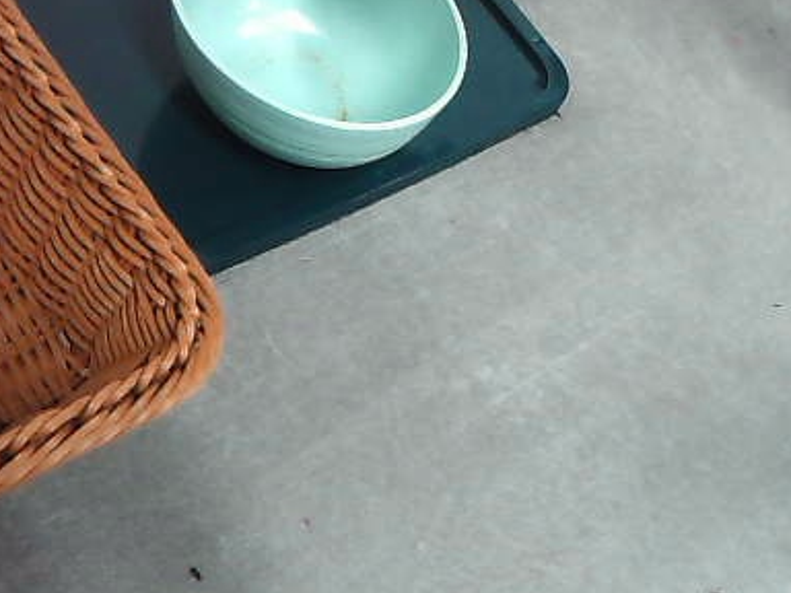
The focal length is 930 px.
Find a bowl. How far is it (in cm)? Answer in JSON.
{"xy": [320, 42], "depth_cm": 43.6}
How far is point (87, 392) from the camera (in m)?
0.28
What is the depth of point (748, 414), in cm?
44.8
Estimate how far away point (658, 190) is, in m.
0.49
